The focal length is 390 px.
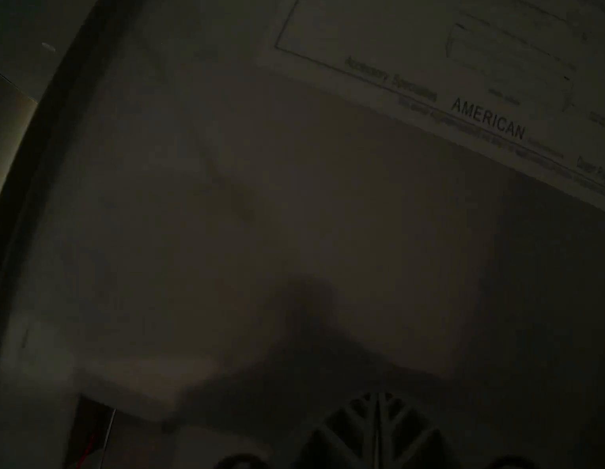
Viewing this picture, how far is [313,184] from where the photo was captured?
5.85 inches

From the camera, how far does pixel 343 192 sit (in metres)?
0.148

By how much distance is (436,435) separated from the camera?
3.27 inches

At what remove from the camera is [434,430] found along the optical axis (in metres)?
0.083

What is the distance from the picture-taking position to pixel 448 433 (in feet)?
0.269
